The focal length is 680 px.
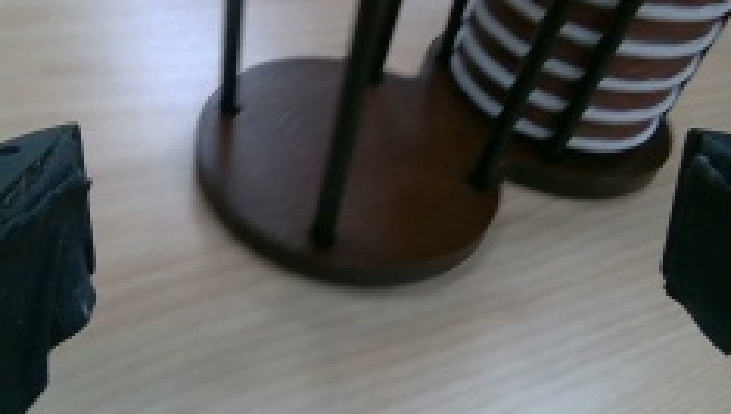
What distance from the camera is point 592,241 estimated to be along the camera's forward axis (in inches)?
9.77

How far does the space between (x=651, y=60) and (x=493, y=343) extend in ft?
0.358

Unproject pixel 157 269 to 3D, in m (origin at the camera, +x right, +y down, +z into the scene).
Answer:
(-0.062, 0.018, 0.197)

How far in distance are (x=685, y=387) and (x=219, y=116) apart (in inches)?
6.65

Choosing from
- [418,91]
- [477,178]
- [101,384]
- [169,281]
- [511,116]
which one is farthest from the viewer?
[418,91]

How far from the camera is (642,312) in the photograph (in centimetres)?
22.9

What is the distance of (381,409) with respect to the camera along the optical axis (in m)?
0.183

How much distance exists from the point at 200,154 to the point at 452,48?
0.391ft

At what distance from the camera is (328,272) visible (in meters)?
0.203

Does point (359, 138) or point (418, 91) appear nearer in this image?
point (359, 138)

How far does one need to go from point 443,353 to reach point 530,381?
0.025 m

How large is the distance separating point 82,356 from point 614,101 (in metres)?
0.190

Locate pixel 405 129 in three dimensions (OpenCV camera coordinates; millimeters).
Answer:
(14, -29, 249)

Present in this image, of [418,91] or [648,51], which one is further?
[418,91]

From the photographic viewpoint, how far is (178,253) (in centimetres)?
20.3

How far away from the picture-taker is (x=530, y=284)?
0.226 metres

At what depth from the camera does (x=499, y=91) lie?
25.6cm

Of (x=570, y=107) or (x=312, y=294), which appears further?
(x=570, y=107)

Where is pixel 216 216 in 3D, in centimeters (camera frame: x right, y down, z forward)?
(-4.8, 0.3, 21.6)

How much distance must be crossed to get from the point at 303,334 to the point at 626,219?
0.448ft

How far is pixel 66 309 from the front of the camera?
0.287 feet

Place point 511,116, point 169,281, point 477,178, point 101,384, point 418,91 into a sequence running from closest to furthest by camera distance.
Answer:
point 101,384, point 169,281, point 511,116, point 477,178, point 418,91

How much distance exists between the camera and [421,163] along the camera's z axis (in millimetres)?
238
